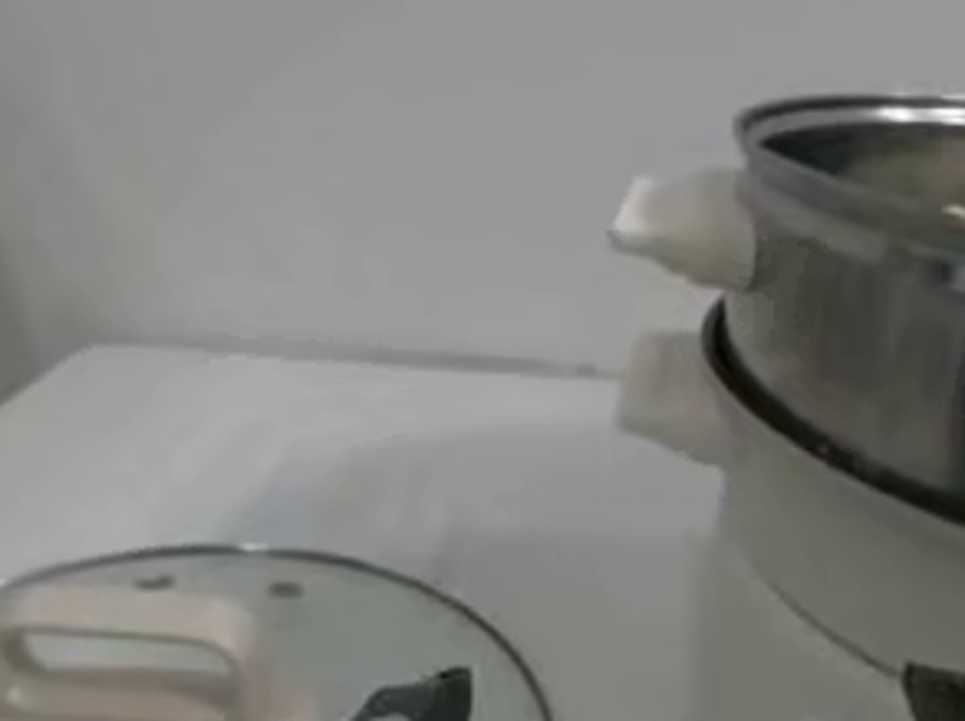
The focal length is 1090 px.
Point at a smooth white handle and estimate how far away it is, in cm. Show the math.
Location: (680, 225)
Opposite edges: (610, 228), (752, 228)
Apparent span = 752 − 610 = 142 px
Real span ≈ 4.3 cm
Depth = focal length × real span ÷ apparent span = 1090 × 4.3 ÷ 142 = 33.0 cm
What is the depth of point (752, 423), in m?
0.317
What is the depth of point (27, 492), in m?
0.535
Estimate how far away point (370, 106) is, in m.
0.659
